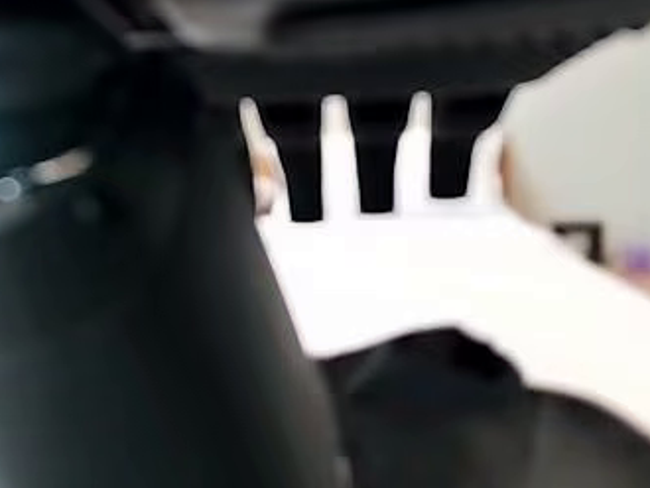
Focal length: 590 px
**Question:** Estimate depth: point column 176, row 325. Report lengths in millimeters. Just the number.
**Answer:** 67

**Question:** What distance separates point column 461, row 406 from the camera (millimeters)? Just the number.
**Answer:** 326

**Question:** Point column 546, row 321 vs point column 134, row 341: is the first one farther from the camera?
**Answer:** Yes

**Question:** distance camera point column 457, row 16
Report lengths in millimeters. Just the number.
**Answer:** 58

**Question:** What's the distance to point column 282, row 400 from the camera position (millimeters)? Just the number.
**Answer:** 83

**Question:** How far from the camera would you say point column 568, row 278 is (millimeters)? Just the number.
**Answer:** 800

